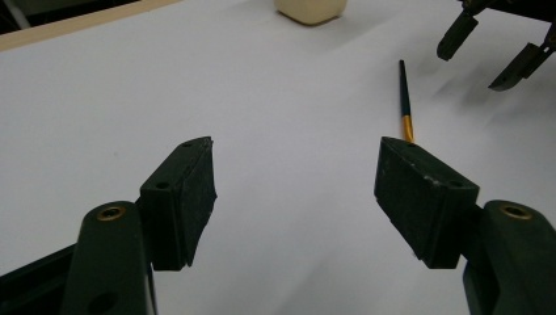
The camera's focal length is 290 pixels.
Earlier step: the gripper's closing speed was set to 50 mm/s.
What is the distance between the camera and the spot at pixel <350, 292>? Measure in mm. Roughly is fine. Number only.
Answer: 154
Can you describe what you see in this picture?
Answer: My open gripper jaws are over a white surface with a thin paintbrush lying on it, a pale object at the top edge and another dark gripper at the upper right.
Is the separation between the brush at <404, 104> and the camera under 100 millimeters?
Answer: No.
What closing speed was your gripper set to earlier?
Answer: 50 mm/s
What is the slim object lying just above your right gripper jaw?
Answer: A thin paintbrush
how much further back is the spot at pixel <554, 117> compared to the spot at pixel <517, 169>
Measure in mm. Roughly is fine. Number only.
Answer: 48
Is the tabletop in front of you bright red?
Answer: No, the tabletop is white.
